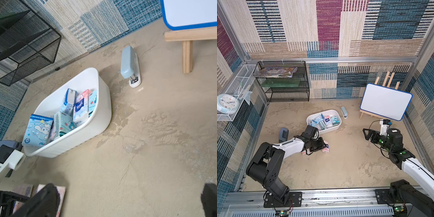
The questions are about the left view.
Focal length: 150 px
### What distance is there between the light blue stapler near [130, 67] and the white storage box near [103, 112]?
Around 10.7 cm.

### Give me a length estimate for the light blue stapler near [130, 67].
Around 10.0 cm.

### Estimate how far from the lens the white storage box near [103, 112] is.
Around 33.2 cm.

